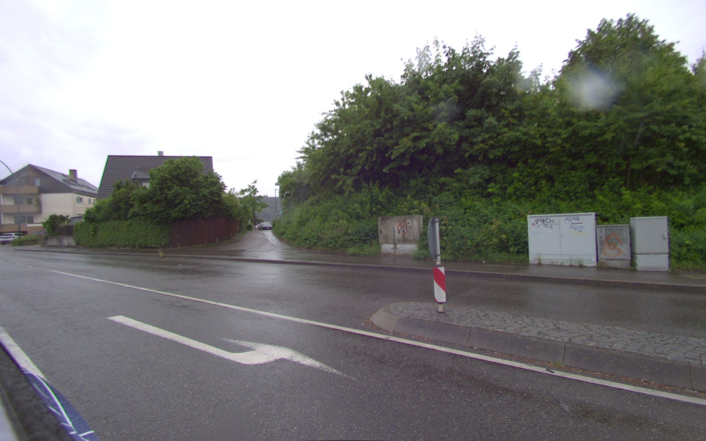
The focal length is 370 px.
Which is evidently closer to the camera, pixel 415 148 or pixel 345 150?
pixel 415 148

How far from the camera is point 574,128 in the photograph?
1337 cm

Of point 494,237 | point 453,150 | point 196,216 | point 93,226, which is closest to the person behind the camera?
point 494,237

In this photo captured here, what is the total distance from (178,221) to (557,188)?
20203mm

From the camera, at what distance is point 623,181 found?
12.9 metres

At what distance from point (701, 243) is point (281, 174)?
28739mm

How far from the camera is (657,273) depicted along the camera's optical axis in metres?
9.94

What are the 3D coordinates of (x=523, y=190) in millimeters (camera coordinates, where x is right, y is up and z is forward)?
(7133, 1141, 14867)

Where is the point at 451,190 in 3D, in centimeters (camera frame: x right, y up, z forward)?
(458, 124, 1618)

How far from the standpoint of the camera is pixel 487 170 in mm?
14864

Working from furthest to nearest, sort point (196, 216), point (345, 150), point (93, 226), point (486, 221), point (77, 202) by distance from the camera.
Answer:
1. point (77, 202)
2. point (93, 226)
3. point (196, 216)
4. point (345, 150)
5. point (486, 221)

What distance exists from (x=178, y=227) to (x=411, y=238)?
15.1 meters

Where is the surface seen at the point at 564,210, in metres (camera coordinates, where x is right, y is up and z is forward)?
(7.61, 0.29, 12.83)

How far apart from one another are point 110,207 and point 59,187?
41.5 metres

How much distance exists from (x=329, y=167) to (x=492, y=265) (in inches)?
425

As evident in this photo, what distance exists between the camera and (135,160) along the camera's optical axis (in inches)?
1534

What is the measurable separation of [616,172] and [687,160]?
2336mm

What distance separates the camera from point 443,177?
1566cm

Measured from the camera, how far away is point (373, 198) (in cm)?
1693

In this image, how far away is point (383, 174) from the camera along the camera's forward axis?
1835cm

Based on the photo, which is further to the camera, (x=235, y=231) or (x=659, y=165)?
(x=235, y=231)

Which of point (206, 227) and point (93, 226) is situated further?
point (93, 226)

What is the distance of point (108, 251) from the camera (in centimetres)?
2343
